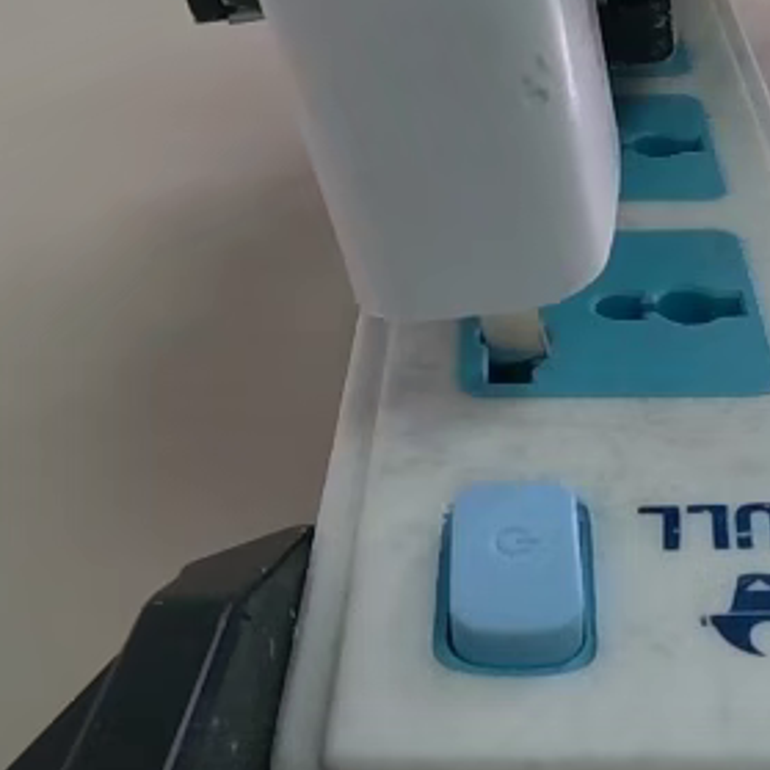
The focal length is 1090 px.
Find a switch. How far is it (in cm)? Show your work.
Location: (517, 580)
Edges: (440, 576), (591, 576)
Size in pixels = 591 − 440 = 151 px
True size ≈ 1.2 cm
Depth = focal length × true size / size in pixels = 1090 × 1.2 / 151 = 8.7 cm
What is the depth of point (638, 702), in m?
0.083
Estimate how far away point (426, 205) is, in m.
0.092
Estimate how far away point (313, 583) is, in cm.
9.3
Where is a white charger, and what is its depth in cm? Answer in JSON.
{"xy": [434, 67], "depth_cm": 8.3}
